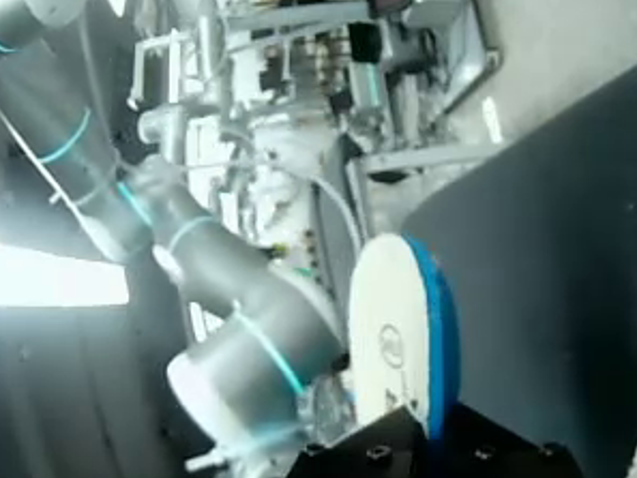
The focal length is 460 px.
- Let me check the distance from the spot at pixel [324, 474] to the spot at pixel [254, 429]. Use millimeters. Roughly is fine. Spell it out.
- Three hundred thirty-one millimetres
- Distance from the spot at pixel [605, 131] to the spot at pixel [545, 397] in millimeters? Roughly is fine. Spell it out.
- Two hundred thirty-two millimetres
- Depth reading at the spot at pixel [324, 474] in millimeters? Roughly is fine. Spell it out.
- Eighty millimetres
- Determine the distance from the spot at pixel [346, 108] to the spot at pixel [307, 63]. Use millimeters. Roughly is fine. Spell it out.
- Six hundred eighty-seven millimetres
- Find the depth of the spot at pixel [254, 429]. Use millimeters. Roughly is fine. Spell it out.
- Three hundred eighty-one millimetres
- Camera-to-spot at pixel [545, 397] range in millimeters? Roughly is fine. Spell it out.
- Three hundred twenty-nine millimetres
